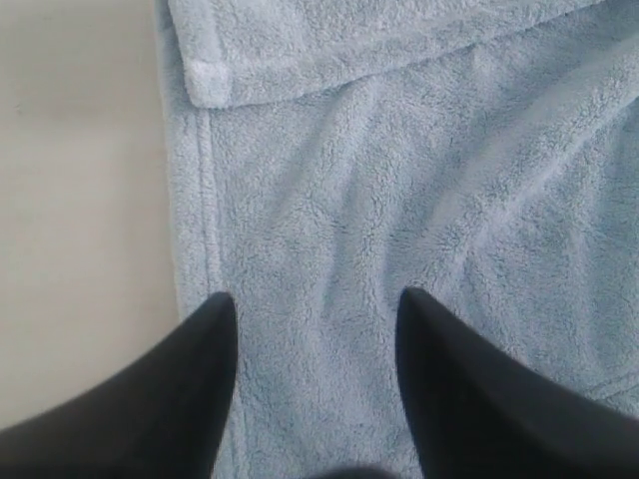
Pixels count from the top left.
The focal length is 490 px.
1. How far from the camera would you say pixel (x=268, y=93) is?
0.254 m.
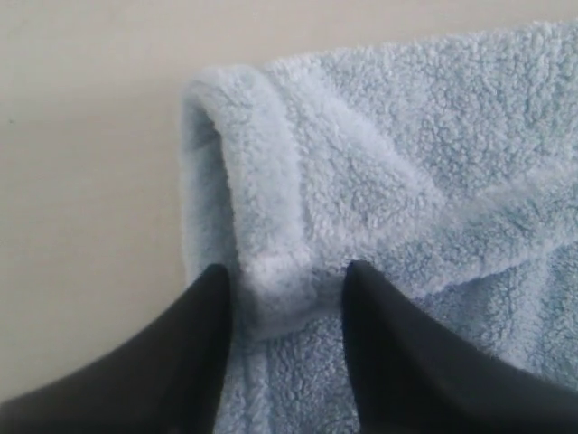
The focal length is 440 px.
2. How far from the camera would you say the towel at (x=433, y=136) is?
0.138 m.
